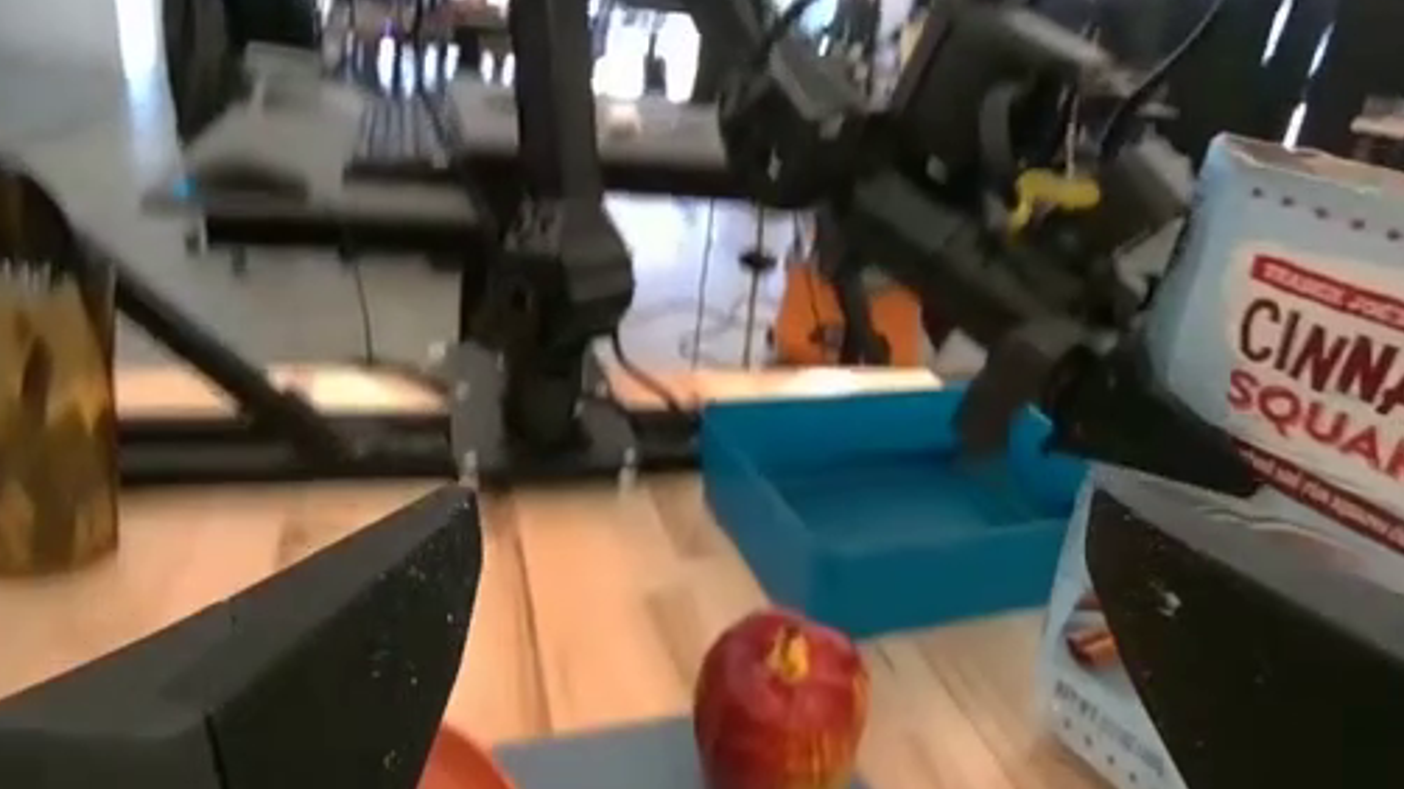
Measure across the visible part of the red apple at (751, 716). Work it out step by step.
Real span ≈ 6.6 cm
Edges: (694, 702), (857, 743)
Apparent span = √((857 - 694)² + (743 - 702)²) = 168 px
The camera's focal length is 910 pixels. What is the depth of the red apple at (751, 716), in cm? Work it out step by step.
Distance = focal length × real span / apparent span = 910 × 6.6 / 168 = 35.8 cm
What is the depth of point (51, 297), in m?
0.44
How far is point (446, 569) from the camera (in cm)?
9.3
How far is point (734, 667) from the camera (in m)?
0.36
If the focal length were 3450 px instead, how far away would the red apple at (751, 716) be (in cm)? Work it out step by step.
Distance = focal length × real span / apparent span = 3450 × 6.6 / 168 = 135.5 cm
